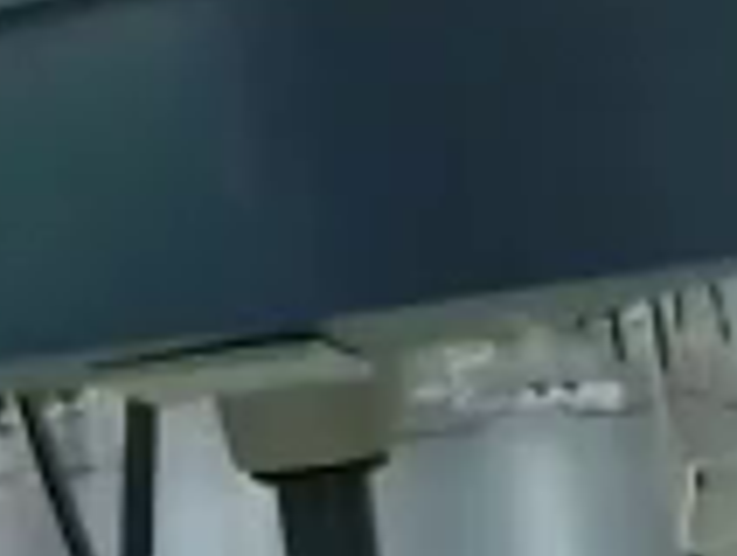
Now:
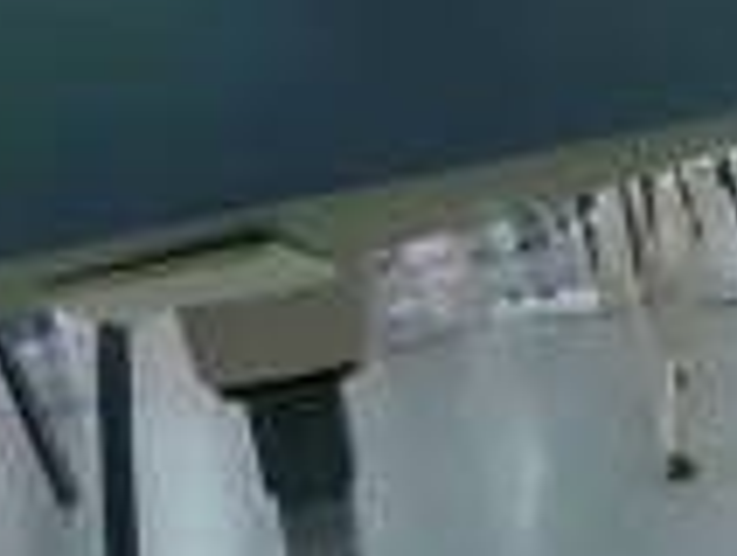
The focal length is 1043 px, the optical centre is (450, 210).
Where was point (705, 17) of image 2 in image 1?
[725, 169]
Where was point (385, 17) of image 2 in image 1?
[429, 155]
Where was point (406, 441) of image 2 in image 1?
[428, 531]
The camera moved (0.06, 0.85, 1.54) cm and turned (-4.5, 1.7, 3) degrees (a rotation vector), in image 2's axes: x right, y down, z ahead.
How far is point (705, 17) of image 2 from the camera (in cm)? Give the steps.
In image 1: (725, 169)
Lens distortion: small
With the camera's turn undone = (725, 169) rotated by (4.5, -1.7, -3) degrees = (689, 74)
Shift in y = 74 − 17 = 57 px
Pixels from centre = 74 − 210 = -136 px
Depth = (focal length × move down − pixels from centre × move ahead) ÷ shift = (1043 × 0.85 − (-136) × 1.54) ÷ 57 = (886.55 − (-209.44)) ÷ 57 = 1095.99 ÷ 57 = 19.2 cm
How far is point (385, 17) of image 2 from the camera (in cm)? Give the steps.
In image 1: (429, 155)
Lens distortion: small
With the camera's turn undone = (429, 155) rotated by (4.5, -1.7, -3) degrees = (393, 74)
Shift in y = 74 − 17 = 57 px
Pixels from centre = 74 − 210 = -136 px
Depth = (focal length × move down − pixels from centre × move ahead) ÷ shift = (1043 × 0.85 − (-136) × 1.54) ÷ 57 = (886.55 − (-209.44)) ÷ 57 = 1095.99 ÷ 57 = 19.2 cm
